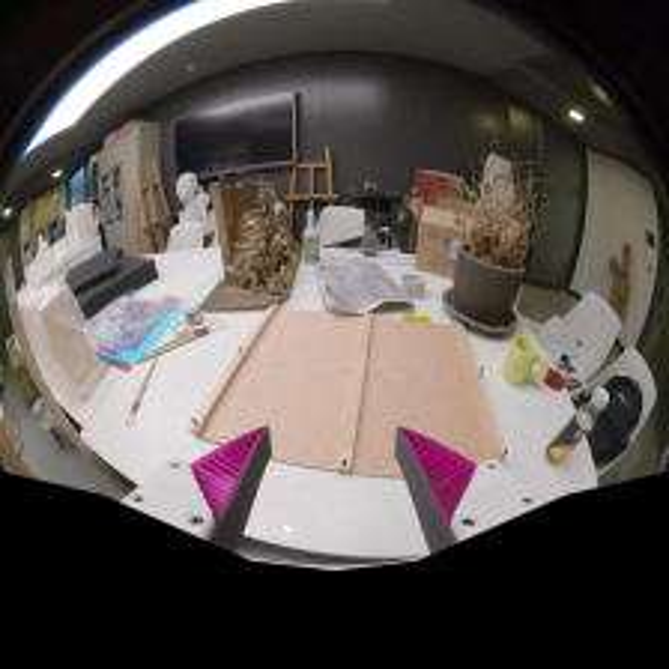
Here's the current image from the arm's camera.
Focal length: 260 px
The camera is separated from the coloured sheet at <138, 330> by 25.6 inches.
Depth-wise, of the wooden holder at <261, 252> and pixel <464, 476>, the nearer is pixel <464, 476>.
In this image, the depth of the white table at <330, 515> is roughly 12.3 inches.
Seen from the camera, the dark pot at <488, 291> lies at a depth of 24.3 inches.
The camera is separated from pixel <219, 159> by 82.4 inches.
